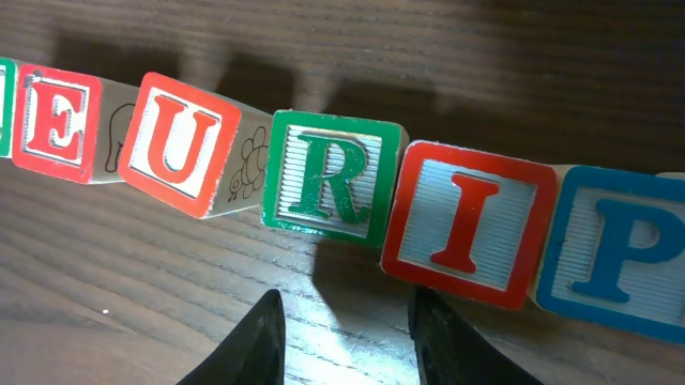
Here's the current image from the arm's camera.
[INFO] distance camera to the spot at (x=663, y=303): 6.4cm
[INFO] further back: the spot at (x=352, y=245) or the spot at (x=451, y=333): The spot at (x=352, y=245)
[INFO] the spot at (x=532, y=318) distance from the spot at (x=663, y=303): 3.8cm
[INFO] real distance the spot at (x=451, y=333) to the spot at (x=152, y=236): 11.0cm
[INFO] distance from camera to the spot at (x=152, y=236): 12.8cm
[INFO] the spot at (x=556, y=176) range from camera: 6.7cm
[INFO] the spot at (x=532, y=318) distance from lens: 9.8cm
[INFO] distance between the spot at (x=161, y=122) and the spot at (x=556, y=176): 9.1cm
